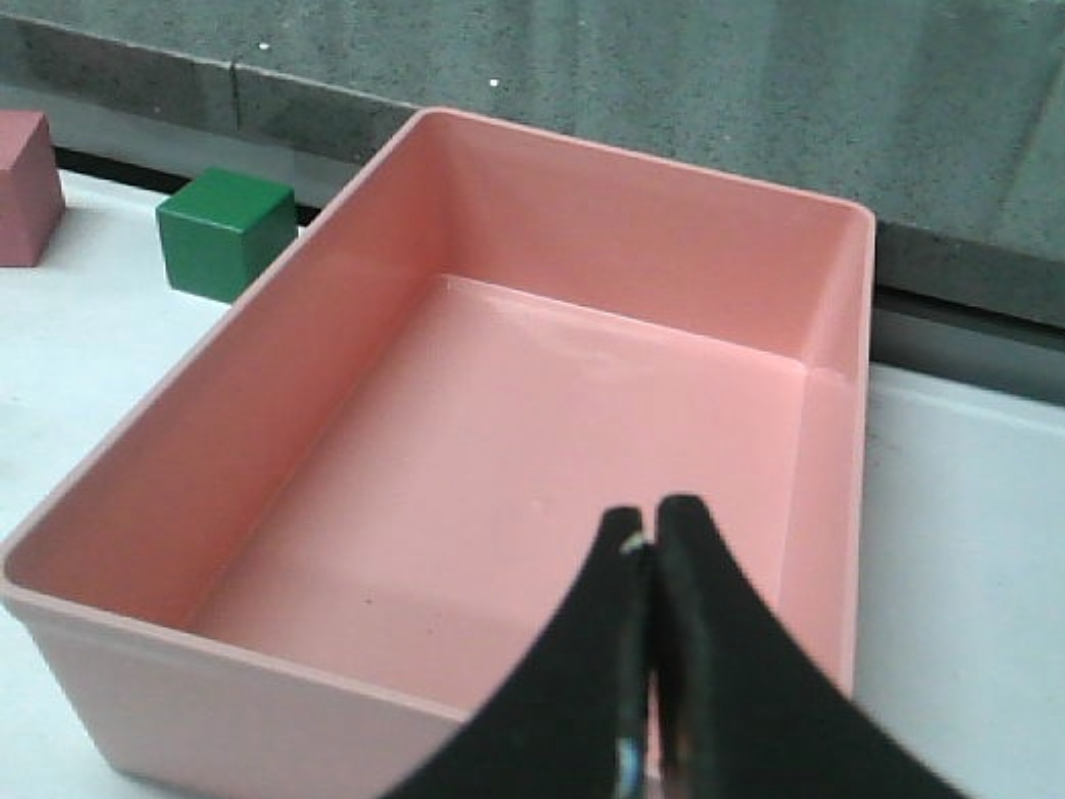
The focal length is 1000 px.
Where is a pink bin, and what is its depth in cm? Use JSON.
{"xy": [534, 327], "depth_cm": 53.9}
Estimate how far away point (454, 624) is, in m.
0.39
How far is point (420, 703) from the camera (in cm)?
26.1
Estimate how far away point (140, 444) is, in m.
0.33
